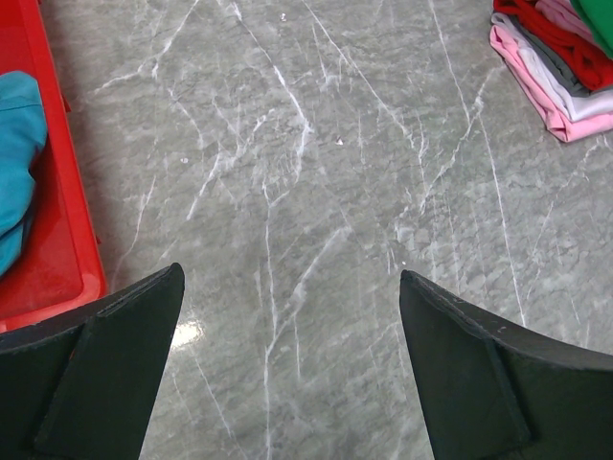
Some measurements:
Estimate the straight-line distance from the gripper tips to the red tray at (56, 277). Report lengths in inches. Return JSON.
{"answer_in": 10.6}
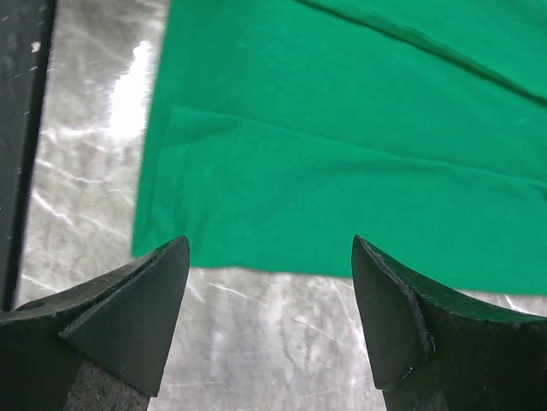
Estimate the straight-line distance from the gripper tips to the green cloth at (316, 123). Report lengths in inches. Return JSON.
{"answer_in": 5.4}
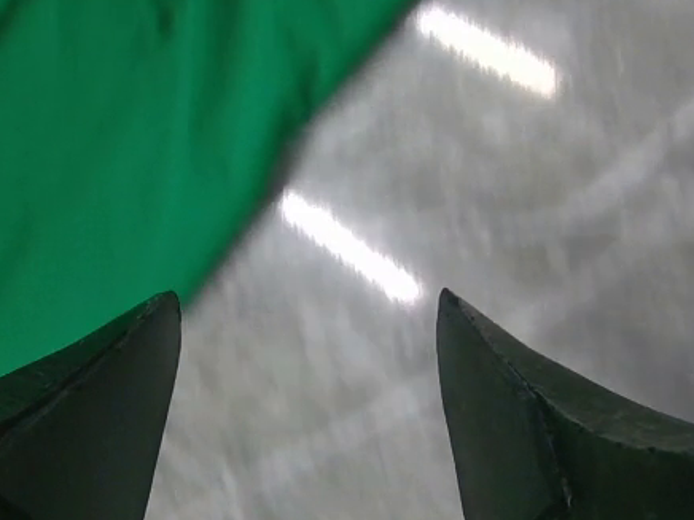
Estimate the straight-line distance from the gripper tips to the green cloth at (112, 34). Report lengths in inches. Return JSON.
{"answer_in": 8.1}
